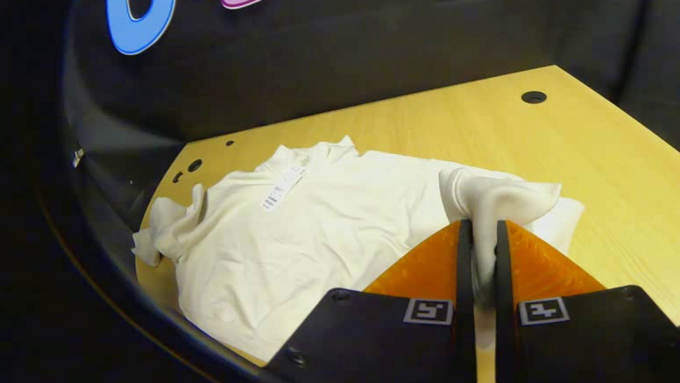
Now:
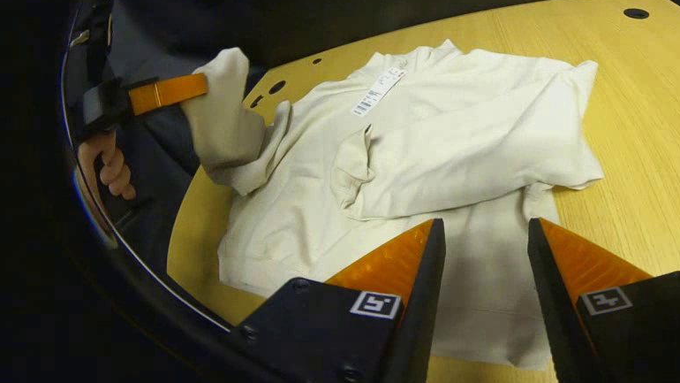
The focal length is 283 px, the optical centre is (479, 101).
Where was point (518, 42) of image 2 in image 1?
[412, 137]
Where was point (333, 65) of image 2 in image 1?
[244, 151]
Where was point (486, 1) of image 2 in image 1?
[385, 89]
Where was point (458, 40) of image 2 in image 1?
[357, 135]
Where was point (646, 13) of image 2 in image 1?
[544, 96]
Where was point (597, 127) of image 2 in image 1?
hidden
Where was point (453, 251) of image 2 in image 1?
hidden
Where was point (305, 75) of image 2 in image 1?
[219, 158]
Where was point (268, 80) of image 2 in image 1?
[187, 155]
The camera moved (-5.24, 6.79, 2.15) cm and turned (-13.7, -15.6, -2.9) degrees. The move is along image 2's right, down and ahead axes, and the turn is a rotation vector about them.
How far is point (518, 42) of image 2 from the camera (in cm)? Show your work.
Same point in image 1: (412, 137)
Lens distortion: too large to triangulate
Estimated depth ≈ 49.6 cm
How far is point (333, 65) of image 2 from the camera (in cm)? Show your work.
Same point in image 1: (244, 151)
Lens distortion: too large to triangulate
Estimated depth ≈ 58.5 cm
